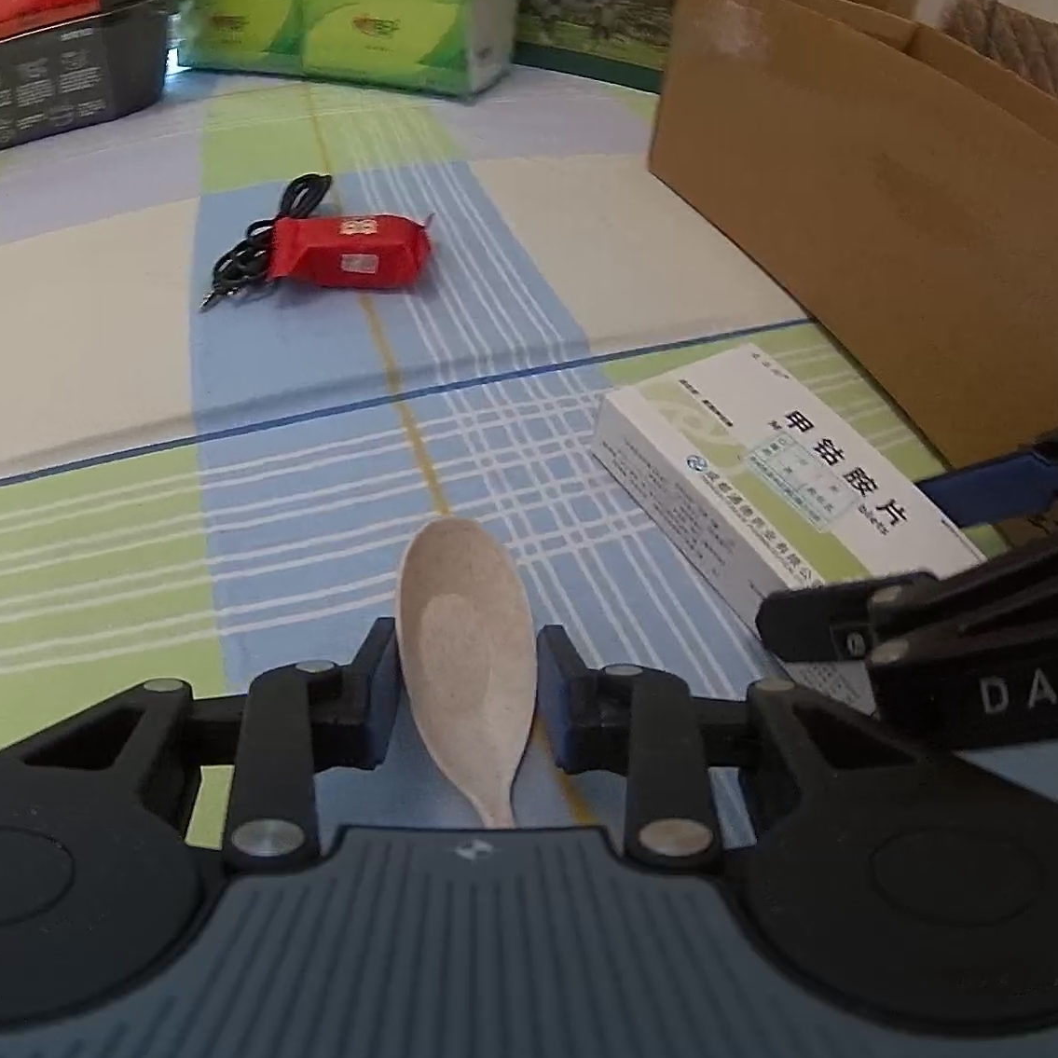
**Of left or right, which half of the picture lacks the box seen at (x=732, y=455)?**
left

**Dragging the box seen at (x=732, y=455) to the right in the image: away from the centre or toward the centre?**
away from the centre

